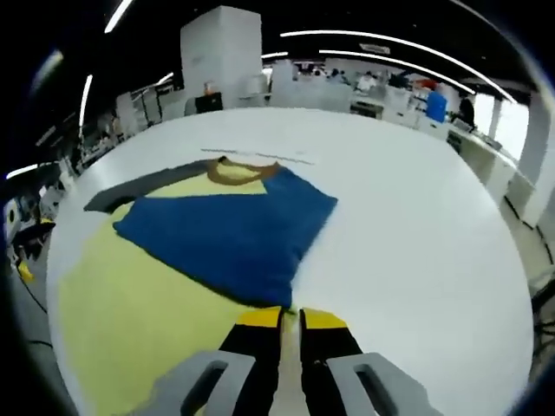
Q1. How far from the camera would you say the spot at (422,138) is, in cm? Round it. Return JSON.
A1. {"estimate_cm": 51}

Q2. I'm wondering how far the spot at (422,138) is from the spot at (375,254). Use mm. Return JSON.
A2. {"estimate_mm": 651}

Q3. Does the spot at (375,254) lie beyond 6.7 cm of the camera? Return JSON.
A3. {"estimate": true}

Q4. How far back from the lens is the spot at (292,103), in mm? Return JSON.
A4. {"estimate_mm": 853}

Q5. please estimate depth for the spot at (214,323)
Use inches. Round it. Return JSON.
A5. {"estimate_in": 5}

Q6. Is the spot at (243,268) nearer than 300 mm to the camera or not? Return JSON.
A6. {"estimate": true}

